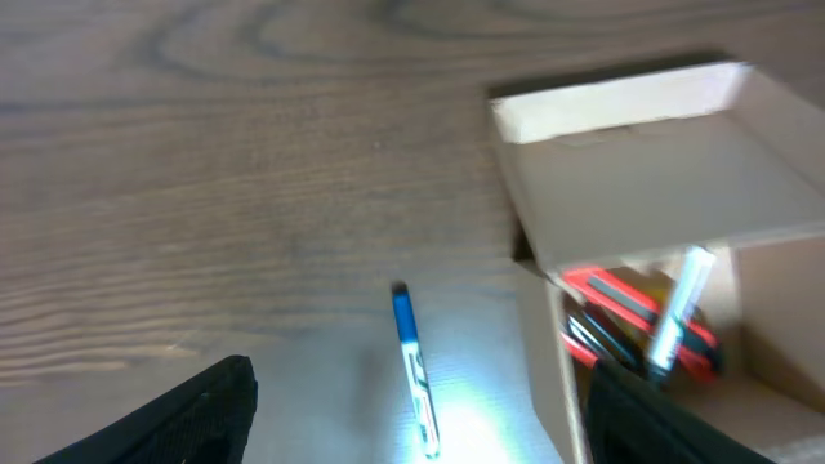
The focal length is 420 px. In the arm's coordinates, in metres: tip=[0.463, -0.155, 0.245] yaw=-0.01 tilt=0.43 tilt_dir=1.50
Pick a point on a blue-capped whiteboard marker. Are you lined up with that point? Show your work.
Blue-capped whiteboard marker: pixel (402, 304)
Where the gripper would land: (405, 265)
Gap right in the image ~ -0.003 m
Gap up in the image ~ -0.032 m
Image right, in the arm's axes = (cos(yaw), sin(yaw)) = (cos(-0.01), sin(-0.01)) = (1.000, -0.010)
Image up, in the arm's axes = (-sin(yaw), cos(yaw)) = (0.010, 1.000)
Move = gap right * image right + gap up * image up = -0.003 * (1.000, -0.010) + (-0.032) * (0.010, 1.000) = (-0.003, -0.032) m
New position = tip + move = (0.463, -0.155) + (-0.003, -0.032) = (0.460, -0.187) m
Distance to move = sqrt((-0.003)**2 + (-0.032)**2) = 0.032 m
Lined up (within 0.02 m)? 0.032 >= 0.02, so no
